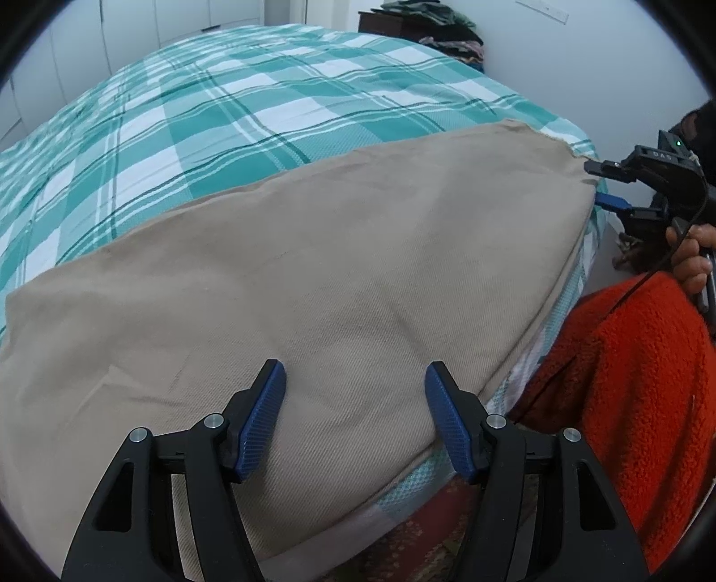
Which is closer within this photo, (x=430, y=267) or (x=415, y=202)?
(x=430, y=267)

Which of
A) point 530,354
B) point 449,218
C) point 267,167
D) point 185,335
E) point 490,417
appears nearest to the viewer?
point 490,417

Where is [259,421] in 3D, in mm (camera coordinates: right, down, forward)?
(-33, 44, 85)

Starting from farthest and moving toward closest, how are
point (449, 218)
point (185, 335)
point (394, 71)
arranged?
point (394, 71)
point (449, 218)
point (185, 335)

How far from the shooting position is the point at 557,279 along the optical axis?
0.157 meters

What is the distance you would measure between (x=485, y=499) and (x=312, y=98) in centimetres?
39.9

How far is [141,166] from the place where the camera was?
20.8 centimetres

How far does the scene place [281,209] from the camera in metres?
0.171

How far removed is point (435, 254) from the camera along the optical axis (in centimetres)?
15.6

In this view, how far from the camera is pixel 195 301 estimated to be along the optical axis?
5.07 inches

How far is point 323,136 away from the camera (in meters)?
0.237

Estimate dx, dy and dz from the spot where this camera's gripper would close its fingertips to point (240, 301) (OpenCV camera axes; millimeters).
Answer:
(-58, -32, 2)

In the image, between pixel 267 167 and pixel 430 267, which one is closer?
pixel 430 267

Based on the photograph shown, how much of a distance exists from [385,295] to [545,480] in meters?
0.110

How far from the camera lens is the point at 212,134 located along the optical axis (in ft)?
0.781

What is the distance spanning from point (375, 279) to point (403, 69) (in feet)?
1.608

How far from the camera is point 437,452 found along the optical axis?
110mm

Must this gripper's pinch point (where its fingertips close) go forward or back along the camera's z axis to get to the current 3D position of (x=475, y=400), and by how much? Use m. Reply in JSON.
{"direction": "back", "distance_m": 0.042}

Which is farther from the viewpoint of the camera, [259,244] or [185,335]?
[259,244]

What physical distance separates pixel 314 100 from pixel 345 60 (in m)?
0.233

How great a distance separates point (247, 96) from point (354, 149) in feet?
0.723

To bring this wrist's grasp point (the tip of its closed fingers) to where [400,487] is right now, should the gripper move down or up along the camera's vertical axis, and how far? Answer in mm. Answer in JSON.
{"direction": "down", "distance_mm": 55}

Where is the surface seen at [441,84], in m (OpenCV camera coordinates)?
(0.153, -0.373, 0.363)

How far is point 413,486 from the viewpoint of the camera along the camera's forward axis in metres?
0.107

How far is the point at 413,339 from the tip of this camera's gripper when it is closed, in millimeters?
32

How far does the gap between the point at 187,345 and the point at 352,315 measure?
8.7 centimetres

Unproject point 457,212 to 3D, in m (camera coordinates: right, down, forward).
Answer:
(0.071, -0.057, 0.175)
